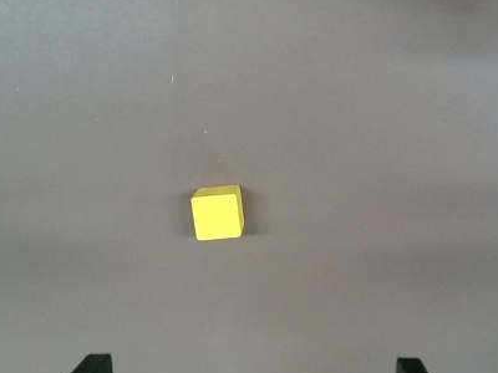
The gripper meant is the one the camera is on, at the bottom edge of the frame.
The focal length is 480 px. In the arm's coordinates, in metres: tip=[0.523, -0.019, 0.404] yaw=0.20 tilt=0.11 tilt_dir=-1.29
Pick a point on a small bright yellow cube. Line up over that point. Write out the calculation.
Small bright yellow cube: at (217, 205)
Where the gripper would land: (274, 169)
Error right in the image ≈ -0.061 m
Error up in the image ≈ -0.030 m
Image right, in the arm's axes = (cos(yaw), sin(yaw)) = (cos(0.20), sin(0.20)) = (0.980, 0.199)
Image up, in the arm's axes = (-sin(yaw), cos(yaw)) = (-0.199, 0.980)
Move = error right × image right + error up × image up = -0.061 × (0.980, 0.199) + (-0.030) × (-0.199, 0.980) = (-0.054, -0.042) m
Goal = tip + move = (0.523, -0.019) + (-0.054, -0.042) = (0.469, -0.061) m
Distance to move = √((-0.054)² + (-0.042)²) = 0.068 m
Already lined up (within 0.02 m)? 0.068 ≥ 0.02, so no
